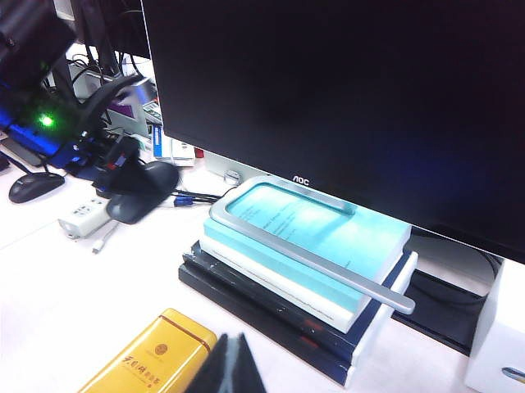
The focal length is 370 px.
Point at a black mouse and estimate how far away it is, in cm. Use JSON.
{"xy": [31, 186], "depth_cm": 78.9}
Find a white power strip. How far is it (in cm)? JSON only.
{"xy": [90, 216], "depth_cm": 69.0}
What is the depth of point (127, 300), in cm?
57.1
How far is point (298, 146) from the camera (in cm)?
46.2
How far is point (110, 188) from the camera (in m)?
0.36
